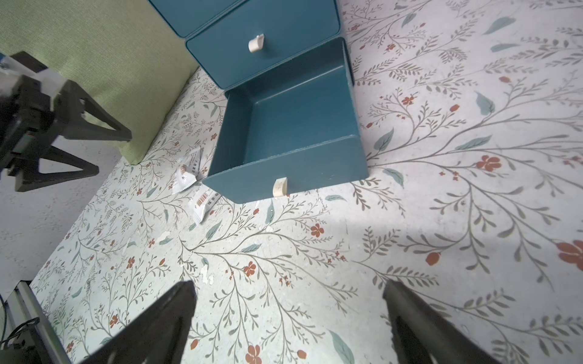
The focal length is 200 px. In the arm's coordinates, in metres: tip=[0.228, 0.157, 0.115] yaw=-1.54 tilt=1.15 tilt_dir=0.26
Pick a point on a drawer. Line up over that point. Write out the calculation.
Drawer: pixel (296, 24)
Where the gripper would land: (348, 313)
Error right in the picture ≈ 0.012 m (as if seen from straight overhead; perspective puts the point's pixel left of the landing spot)
Error up in the picture ≈ 0.258 m
Picture right, in the arm's axes = (cos(yaw), sin(yaw)) = (cos(-1.54), sin(-1.54)) = (0.031, -1.000)
Picture up, in the arm's axes = (-sin(yaw), cos(yaw)) = (1.000, 0.031)
Move = error right · picture right + error up · picture up = 0.012 · (0.031, -1.000) + 0.258 · (1.000, 0.031) = (0.258, -0.004) m
Goal = tip + move = (0.228, 0.157) + (0.258, -0.004) = (0.486, 0.153) m
Distance to move = √(0.258² + (-0.004)²) = 0.258 m
Lined up already (within 0.02 m)? 0.258 ≥ 0.02, so no
